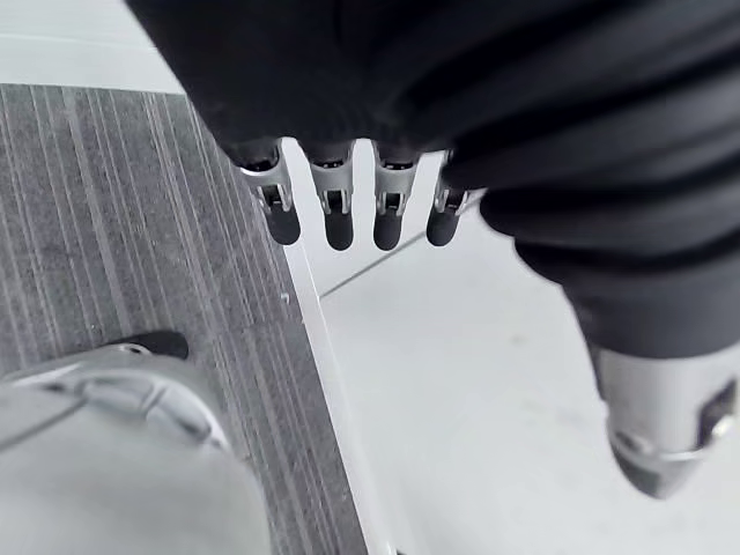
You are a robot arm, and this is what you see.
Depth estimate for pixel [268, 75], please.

0.065 m

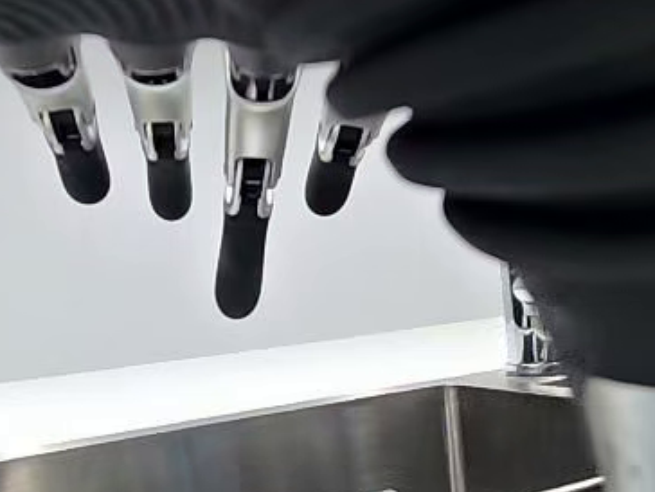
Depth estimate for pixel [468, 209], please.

0.083 m

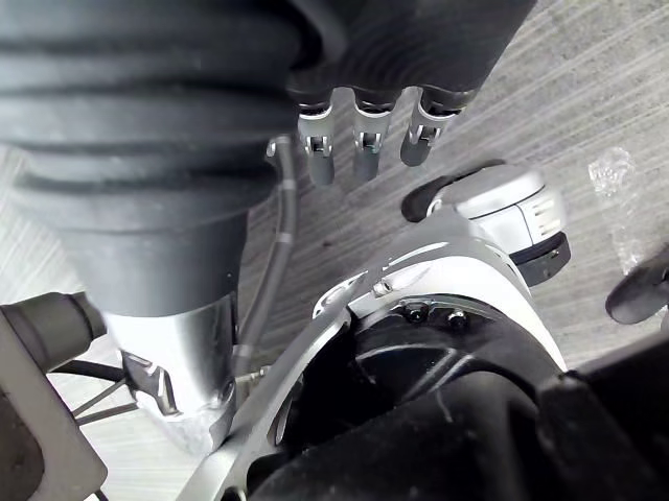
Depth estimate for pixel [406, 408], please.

0.068 m

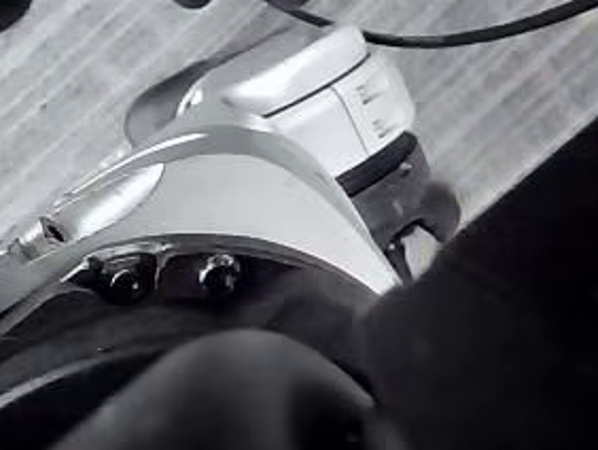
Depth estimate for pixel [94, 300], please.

0.139 m

